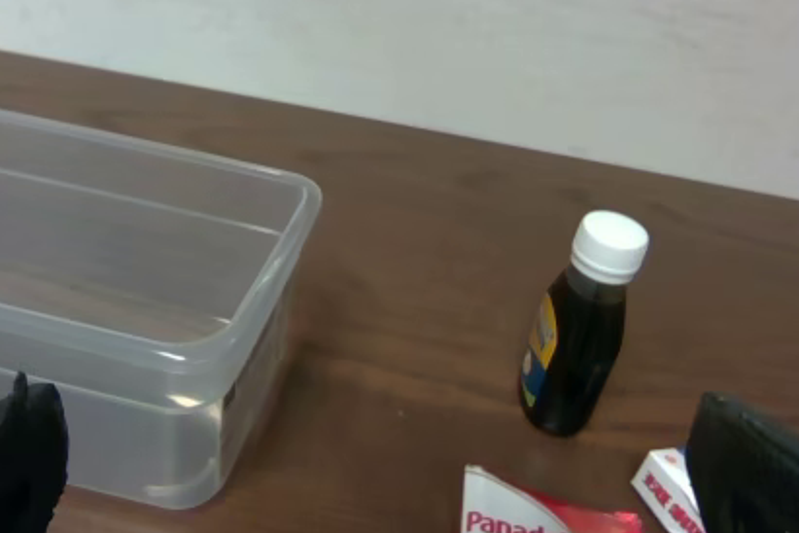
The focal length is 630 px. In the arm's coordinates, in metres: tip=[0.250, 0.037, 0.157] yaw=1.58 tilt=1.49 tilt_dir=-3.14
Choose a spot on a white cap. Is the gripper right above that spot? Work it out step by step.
White cap: at (611, 238)
Spot straight below the gripper: below the picture
Error right in the picture ~ 0.106 m
Error up in the picture ~ 0.165 m
Picture right, in the arm's axes = (cos(yaw), sin(yaw)) = (cos(1.58), sin(1.58)) = (-0.009, 1.000)
Picture up, in the arm's axes = (-sin(yaw), cos(yaw)) = (-1.000, -0.009)
Move = error right * picture right + error up * picture up = 0.106 * (-0.009, 1.000) + 0.165 * (-1.000, -0.009) = (-0.166, 0.105) m
Target = tip + move = (0.250, 0.037) + (-0.166, 0.105) = (0.084, 0.142) m
Distance to move = sqrt((-0.166)**2 + 0.105**2) = 0.196 m
Lined up (within 0.02 m)? 0.196 >= 0.02, so no
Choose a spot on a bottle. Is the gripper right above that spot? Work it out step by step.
Bottle: at (578, 327)
Spot straight below the gripper: below the picture
Error right in the picture ~ 0.100 m
Error up in the picture ~ 0.159 m
Picture right, in the arm's axes = (cos(yaw), sin(yaw)) = (cos(1.58), sin(1.58)) = (-0.009, 1.000)
Picture up, in the arm's axes = (-sin(yaw), cos(yaw)) = (-1.000, -0.009)
Move = error right * picture right + error up * picture up = 0.100 * (-0.009, 1.000) + 0.159 * (-1.000, -0.009) = (-0.160, 0.099) m
Target = tip + move = (0.250, 0.037) + (-0.160, 0.099) = (0.090, 0.136) m
Distance to move = sqrt((-0.160)**2 + 0.099**2) = 0.188 m
Lined up (within 0.02 m)? 0.188 >= 0.02, so no
